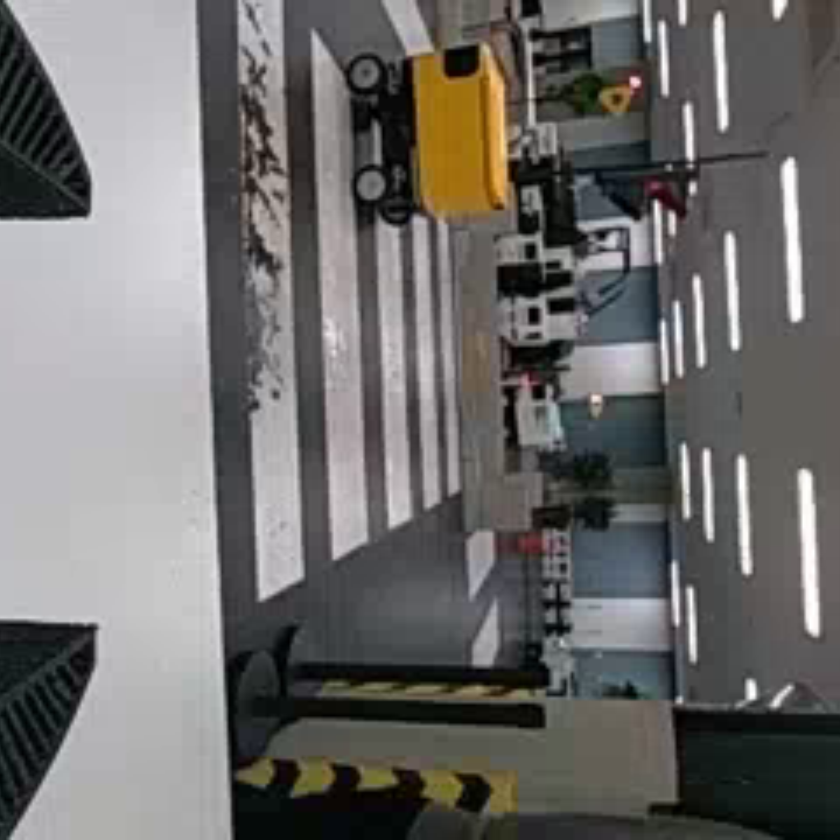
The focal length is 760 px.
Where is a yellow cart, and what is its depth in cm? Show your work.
Pixel: (432, 96)
Endpoints: (425, 56), (435, 213)
Apparent size = sqrt((435 - 425)^2 + (213 - 56)^2) = 157 px
True size ≈ 71.3 cm
Depth = focal length * true size / apparent size = 760 * 71.3 / 157 = 345.1 cm
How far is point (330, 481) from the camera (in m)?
3.169
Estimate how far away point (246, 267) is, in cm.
246.2
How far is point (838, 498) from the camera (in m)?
5.080
